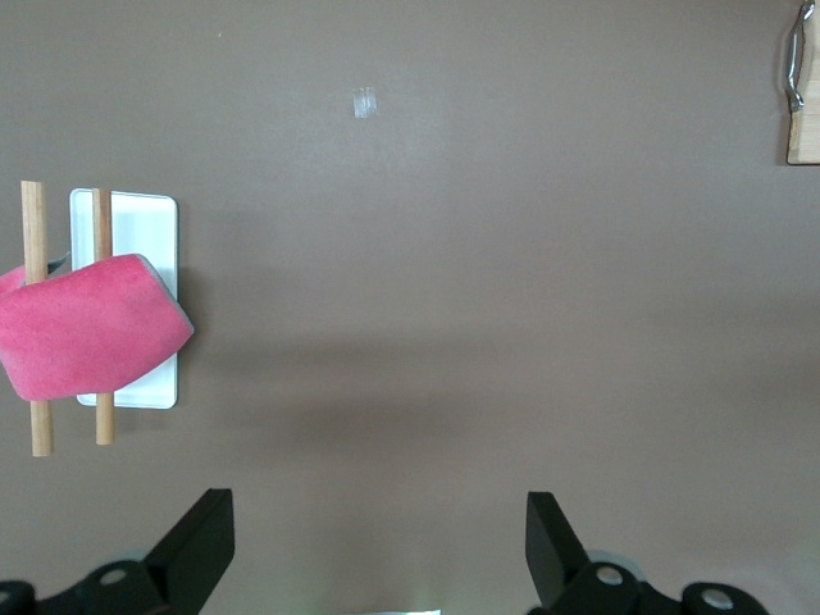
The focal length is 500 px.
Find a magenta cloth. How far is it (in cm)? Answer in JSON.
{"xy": [90, 329], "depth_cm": 43.1}
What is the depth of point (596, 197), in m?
0.582
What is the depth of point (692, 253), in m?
0.606
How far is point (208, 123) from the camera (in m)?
0.525
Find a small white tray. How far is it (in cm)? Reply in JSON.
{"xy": [144, 218], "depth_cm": 53.3}
